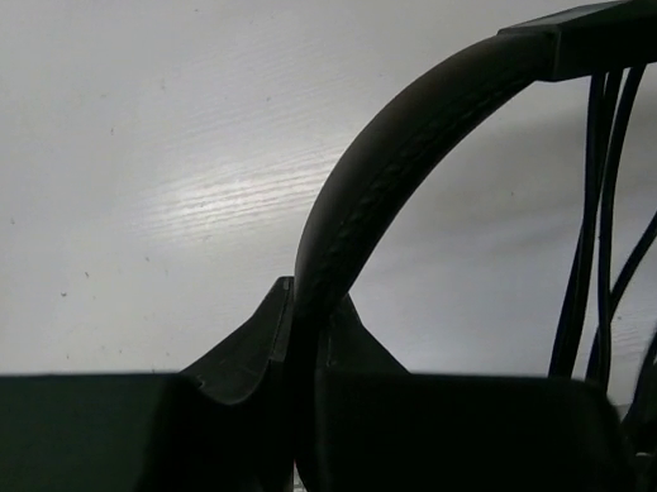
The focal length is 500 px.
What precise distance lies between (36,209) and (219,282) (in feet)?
0.505

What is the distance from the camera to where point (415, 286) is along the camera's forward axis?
0.348m

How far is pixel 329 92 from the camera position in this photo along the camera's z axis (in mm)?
340

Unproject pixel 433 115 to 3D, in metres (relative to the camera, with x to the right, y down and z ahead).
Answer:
(0.020, -0.025, 0.095)

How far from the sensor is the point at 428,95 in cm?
10.0

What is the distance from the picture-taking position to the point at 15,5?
361mm

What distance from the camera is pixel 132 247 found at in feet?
1.221

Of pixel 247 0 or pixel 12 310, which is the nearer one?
pixel 247 0

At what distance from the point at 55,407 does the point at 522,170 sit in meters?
0.337

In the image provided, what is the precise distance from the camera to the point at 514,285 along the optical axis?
0.339m

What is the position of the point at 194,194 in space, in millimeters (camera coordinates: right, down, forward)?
(-97, -38, 361)

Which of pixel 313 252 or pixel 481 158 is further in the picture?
pixel 481 158

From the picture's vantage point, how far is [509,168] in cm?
33.0

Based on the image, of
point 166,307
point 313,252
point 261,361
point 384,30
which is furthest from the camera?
point 166,307

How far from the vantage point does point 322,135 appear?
1.128 feet

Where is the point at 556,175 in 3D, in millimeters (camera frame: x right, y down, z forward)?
(152, -47, 327)

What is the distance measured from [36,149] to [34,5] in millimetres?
105

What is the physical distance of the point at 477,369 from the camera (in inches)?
13.76

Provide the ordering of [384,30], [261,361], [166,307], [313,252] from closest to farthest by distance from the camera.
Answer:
[261,361], [313,252], [384,30], [166,307]

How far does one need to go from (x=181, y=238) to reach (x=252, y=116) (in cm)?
10.3

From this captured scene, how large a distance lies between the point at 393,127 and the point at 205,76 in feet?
0.937

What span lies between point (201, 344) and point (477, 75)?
0.321m

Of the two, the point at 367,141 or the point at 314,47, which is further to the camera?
the point at 314,47
